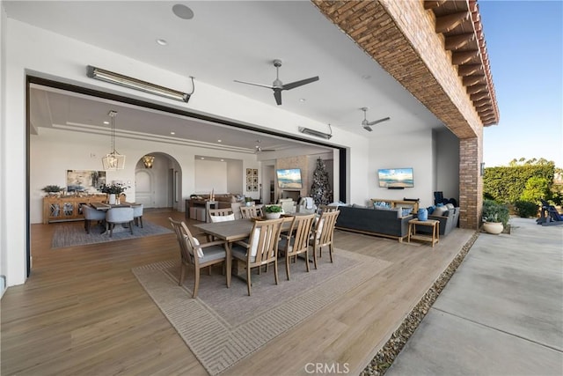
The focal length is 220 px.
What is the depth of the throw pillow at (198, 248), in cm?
262.1
